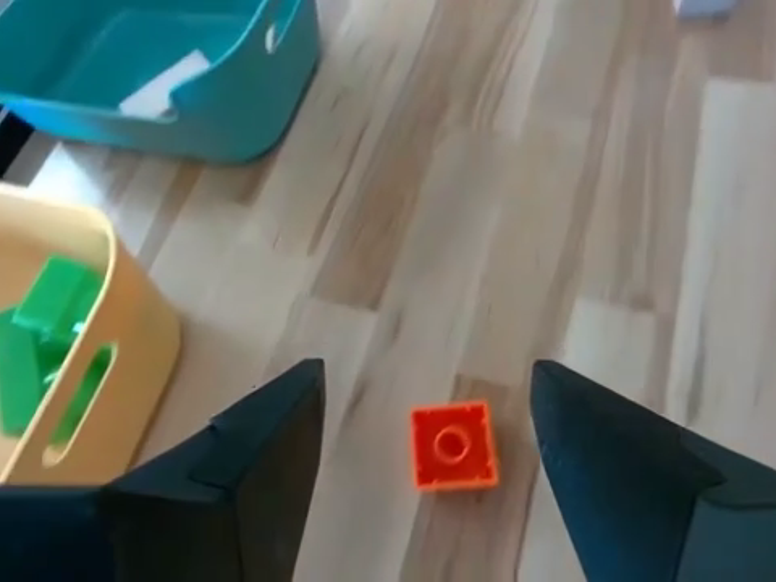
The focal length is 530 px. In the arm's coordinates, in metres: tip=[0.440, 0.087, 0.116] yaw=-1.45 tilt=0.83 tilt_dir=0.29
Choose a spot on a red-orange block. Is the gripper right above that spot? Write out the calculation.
Red-orange block: at (451, 445)
Where the gripper would land: (466, 467)
Gap right in the image: about -0.006 m
Gap up in the image: about 0.009 m
Image right, in the arm's axes = (cos(yaw), sin(yaw)) = (cos(-1.45), sin(-1.45)) = (0.121, -0.993)
Image up, in the arm's axes = (-sin(yaw), cos(yaw)) = (0.993, 0.121)
Move = gap right * image right + gap up * image up = -0.006 * (0.121, -0.993) + 0.009 * (0.993, 0.121) = (0.008, 0.007) m
New position = tip + move = (0.440, 0.087) + (0.008, 0.007) = (0.448, 0.094) m
Distance to move = sqrt(0.008^2 + 0.007^2) = 0.011 m
Lined up (within 0.02 m)? 0.011 < 0.02, so yes
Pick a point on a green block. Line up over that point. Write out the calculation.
Green block: at (37, 338)
Where the gripper would land: (466, 467)
Gap right in the image: about -0.196 m
Gap up in the image: about 0.059 m
Image right, in the arm's axes = (cos(yaw), sin(yaw)) = (cos(-1.45), sin(-1.45)) = (0.121, -0.993)
Image up, in the arm's axes = (-sin(yaw), cos(yaw)) = (0.993, 0.121)
Move = gap right * image right + gap up * image up = -0.196 * (0.121, -0.993) + 0.059 * (0.993, 0.121) = (0.035, 0.202) m
New position = tip + move = (0.440, 0.087) + (0.035, 0.202) = (0.475, 0.289) m
Distance to move = sqrt(0.035^2 + 0.202^2) = 0.205 m
Lined up to begin with (within 0.02 m)? 0.205 >= 0.02, so no
